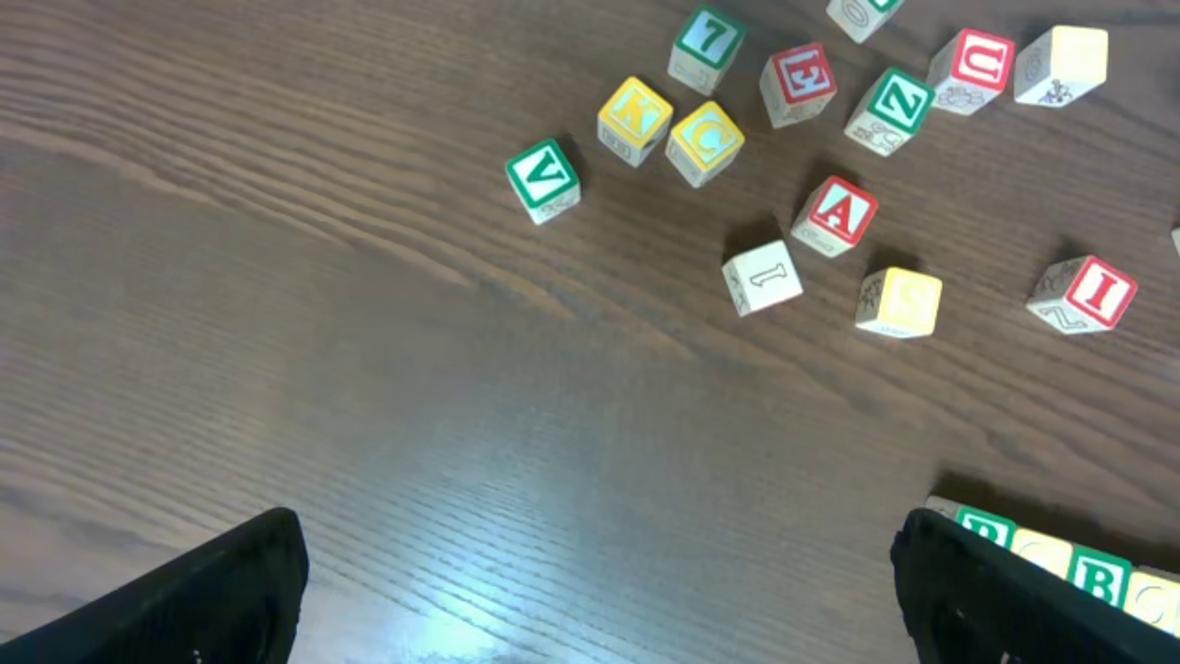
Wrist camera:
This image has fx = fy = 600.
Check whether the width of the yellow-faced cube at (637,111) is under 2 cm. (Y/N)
N
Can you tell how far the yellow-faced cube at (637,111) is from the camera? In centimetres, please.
Somewhere near 32.0 cm.
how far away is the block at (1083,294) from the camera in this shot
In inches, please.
12.2 in.
